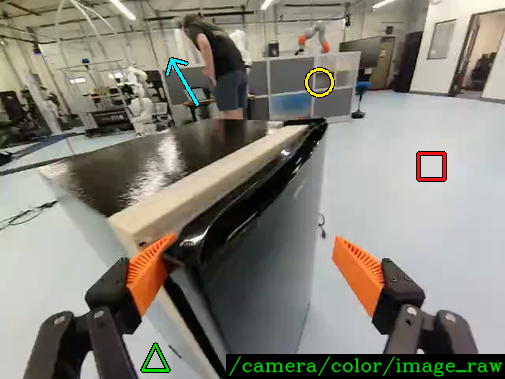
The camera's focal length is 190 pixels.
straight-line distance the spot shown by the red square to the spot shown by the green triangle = 2.75 meters
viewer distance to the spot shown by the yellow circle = 3.59 meters
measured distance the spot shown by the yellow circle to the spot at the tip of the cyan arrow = 4.71 meters
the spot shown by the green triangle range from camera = 0.72 meters
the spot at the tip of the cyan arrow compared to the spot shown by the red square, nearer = the spot shown by the red square
